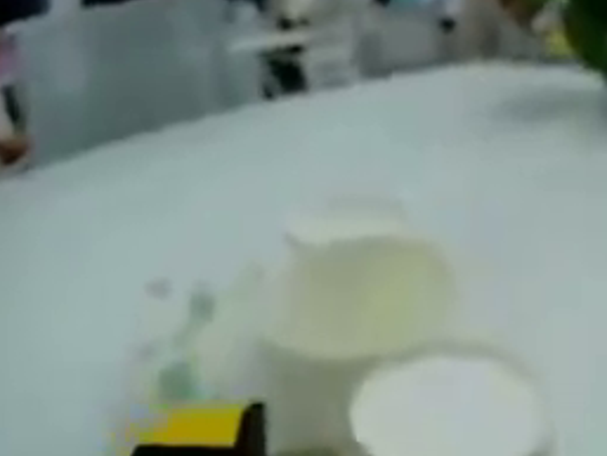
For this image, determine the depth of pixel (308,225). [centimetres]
23.2 cm.
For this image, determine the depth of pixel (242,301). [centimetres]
23.6 cm.
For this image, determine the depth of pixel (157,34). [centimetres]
90.8 cm.
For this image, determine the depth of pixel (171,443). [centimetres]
10.2 cm.
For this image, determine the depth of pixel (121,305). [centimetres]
36.6 cm.
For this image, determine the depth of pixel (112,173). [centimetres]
70.4 cm.
